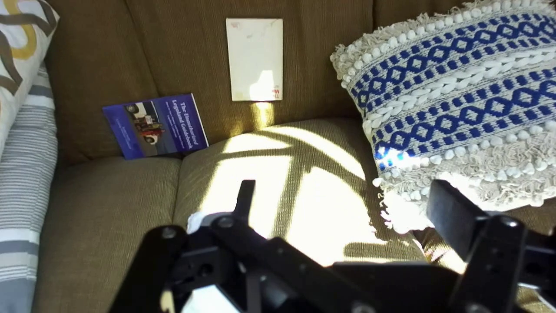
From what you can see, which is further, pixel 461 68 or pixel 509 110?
pixel 461 68

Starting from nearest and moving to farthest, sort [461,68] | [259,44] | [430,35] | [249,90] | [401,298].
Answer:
[401,298], [461,68], [430,35], [259,44], [249,90]

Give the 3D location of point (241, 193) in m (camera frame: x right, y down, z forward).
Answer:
(-0.017, 0.016, 0.139)

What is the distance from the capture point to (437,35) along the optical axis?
2.048 feet

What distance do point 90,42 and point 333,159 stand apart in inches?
24.08

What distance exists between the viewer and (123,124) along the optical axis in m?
0.82

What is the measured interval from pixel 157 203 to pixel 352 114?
0.52 meters

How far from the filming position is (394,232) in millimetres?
595

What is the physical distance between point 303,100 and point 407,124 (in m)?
0.28

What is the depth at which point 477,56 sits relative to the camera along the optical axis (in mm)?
581

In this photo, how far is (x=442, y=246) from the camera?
60.4 centimetres

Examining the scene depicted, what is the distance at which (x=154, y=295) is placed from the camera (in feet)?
0.27

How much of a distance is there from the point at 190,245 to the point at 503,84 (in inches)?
24.89

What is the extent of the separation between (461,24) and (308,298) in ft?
2.34

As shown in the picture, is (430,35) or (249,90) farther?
(249,90)

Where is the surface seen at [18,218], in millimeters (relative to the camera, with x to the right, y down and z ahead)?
(-523, 120, 638)

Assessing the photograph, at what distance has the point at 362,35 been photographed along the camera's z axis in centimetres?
68.7

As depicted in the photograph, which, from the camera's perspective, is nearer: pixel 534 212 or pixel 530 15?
pixel 534 212

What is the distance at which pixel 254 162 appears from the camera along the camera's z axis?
709 mm

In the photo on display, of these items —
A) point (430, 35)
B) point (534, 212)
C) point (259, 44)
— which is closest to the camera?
point (534, 212)

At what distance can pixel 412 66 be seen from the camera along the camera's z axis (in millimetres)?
621

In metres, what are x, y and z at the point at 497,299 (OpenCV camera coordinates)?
(0.049, 0.032, 0.072)

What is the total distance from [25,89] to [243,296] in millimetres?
771
